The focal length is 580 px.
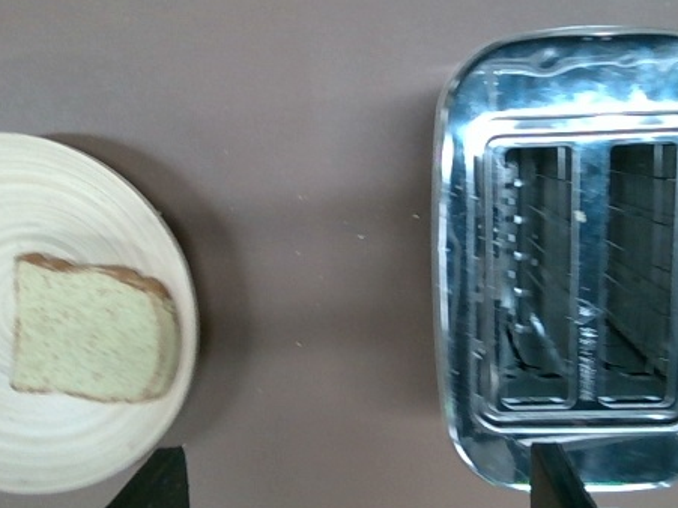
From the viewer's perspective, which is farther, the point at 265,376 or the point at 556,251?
the point at 265,376

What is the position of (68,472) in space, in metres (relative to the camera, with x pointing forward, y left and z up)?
(0.531, 0.233, -0.190)

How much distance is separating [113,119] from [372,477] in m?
0.38

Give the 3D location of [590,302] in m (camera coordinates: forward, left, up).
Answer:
(0.287, -0.129, -0.025)

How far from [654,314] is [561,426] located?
82 millimetres

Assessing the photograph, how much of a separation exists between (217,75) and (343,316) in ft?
0.73

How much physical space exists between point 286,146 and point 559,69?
0.848 ft

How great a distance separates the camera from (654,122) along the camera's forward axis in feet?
0.87

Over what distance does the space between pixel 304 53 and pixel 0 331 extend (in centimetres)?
36.3

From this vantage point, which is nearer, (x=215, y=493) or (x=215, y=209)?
(x=215, y=209)

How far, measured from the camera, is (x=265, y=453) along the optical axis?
21.16 inches

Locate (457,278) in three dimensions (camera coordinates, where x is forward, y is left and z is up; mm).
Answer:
(298, -62, -13)

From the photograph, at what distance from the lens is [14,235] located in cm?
51.7

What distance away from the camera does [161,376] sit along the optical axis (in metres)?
0.48

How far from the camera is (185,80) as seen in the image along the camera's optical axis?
0.48 meters

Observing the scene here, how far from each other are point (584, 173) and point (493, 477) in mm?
171

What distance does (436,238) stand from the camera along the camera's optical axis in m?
0.30

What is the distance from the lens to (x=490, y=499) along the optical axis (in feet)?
1.68

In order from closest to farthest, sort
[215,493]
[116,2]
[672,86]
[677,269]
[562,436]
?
1. [672,86]
2. [677,269]
3. [562,436]
4. [116,2]
5. [215,493]

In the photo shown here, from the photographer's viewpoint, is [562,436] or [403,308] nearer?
[562,436]

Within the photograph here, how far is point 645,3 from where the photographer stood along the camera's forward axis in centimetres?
41.7

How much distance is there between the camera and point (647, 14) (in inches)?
16.46

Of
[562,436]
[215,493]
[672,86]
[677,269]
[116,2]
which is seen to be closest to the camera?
[672,86]
